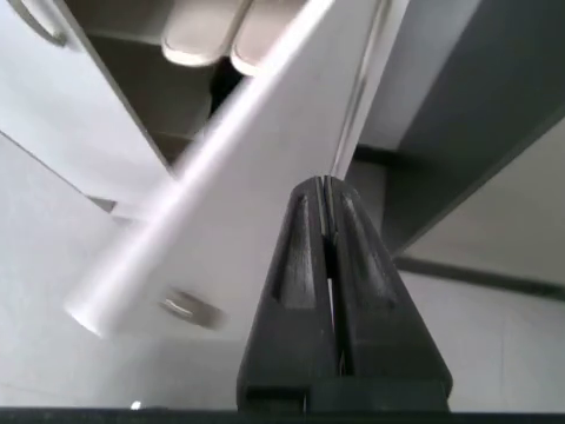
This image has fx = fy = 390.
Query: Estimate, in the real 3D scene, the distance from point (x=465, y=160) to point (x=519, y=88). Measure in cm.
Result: 12.5cm
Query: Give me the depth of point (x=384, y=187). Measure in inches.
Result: 41.5in
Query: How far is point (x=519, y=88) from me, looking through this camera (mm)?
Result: 402mm
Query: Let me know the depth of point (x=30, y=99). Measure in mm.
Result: 532mm
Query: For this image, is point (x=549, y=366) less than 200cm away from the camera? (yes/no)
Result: Yes
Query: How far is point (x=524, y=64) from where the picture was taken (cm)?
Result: 40.3cm
